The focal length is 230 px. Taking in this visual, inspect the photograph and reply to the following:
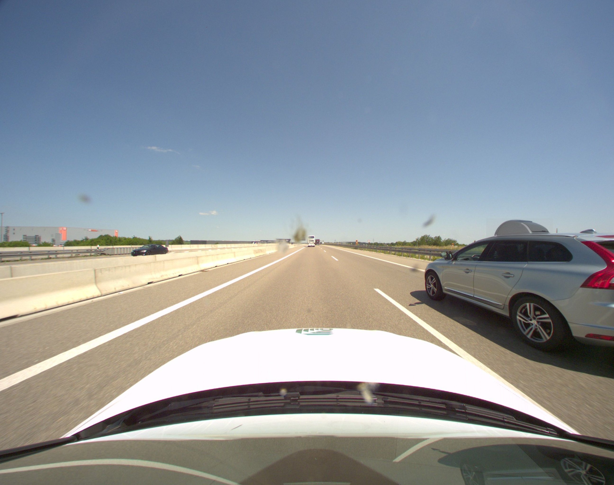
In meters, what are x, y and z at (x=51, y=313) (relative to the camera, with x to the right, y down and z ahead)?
(-5.90, 1.63, 5.21)

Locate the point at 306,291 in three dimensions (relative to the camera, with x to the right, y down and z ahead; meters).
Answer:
(-0.14, 1.57, 7.19)

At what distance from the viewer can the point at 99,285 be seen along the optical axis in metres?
6.81

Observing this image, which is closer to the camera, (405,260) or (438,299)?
(438,299)

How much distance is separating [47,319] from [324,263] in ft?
44.4

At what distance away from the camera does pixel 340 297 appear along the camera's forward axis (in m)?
6.28

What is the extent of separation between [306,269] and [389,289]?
21.3 feet

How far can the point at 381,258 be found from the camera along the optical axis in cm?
2185

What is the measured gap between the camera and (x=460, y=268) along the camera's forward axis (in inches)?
197

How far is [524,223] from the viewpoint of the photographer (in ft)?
93.0

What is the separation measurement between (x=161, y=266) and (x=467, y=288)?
10.8m

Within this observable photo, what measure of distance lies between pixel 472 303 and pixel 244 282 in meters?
7.42

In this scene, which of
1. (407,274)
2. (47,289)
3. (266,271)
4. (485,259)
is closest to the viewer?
(485,259)

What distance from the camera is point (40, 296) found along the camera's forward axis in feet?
17.6

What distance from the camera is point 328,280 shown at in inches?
360

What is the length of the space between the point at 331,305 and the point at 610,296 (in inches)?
169

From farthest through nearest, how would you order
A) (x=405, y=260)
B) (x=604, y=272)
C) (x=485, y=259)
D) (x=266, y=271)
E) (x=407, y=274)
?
1. (x=405, y=260)
2. (x=266, y=271)
3. (x=407, y=274)
4. (x=485, y=259)
5. (x=604, y=272)

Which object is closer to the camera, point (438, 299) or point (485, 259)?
point (485, 259)

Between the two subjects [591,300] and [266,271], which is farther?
[266,271]

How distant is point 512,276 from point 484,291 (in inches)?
27.3

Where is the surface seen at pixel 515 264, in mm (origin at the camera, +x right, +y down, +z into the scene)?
(3485, 401, 3914)

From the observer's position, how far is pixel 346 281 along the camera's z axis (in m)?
8.69

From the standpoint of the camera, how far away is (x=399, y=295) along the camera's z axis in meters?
6.54
